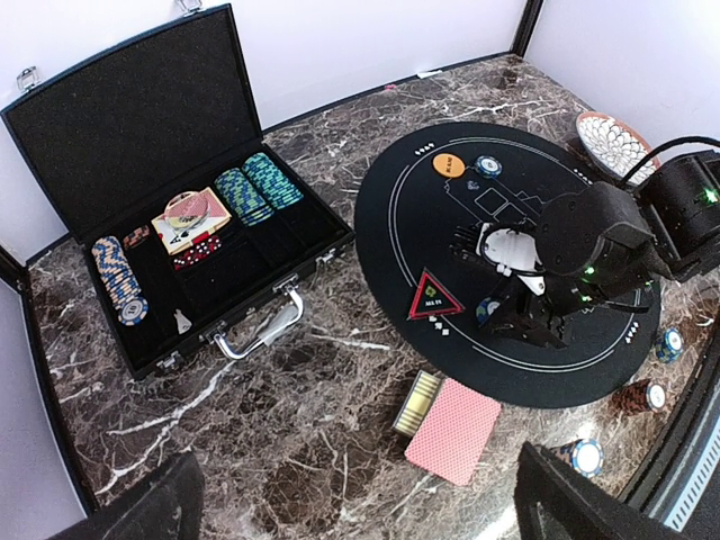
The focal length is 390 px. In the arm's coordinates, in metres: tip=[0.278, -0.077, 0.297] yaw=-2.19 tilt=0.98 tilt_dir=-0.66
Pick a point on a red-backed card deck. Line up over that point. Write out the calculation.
Red-backed card deck: pixel (448, 443)
Where the gripper would land: (339, 484)
Gap right in the image ≈ 0.100 m
Gap up in the image ≈ 0.035 m
Image right, in the arm's axes = (cos(yaw), sin(yaw)) = (cos(-2.19), sin(-2.19)) = (-0.580, -0.814)
Image up, in the arm's axes = (-sin(yaw), cos(yaw)) = (0.814, -0.580)
Move = gap right · image right + gap up · image up = 0.100 · (-0.580, -0.814) + 0.035 · (0.814, -0.580) = (-0.030, -0.102) m
Goal = tip + move = (0.278, -0.077) + (-0.030, -0.102) = (0.248, -0.179) m
Length of the move = √((-0.030)² + (-0.102)²) = 0.106 m
Lined up already (within 0.02 m)? 0.106 ≥ 0.02, so no
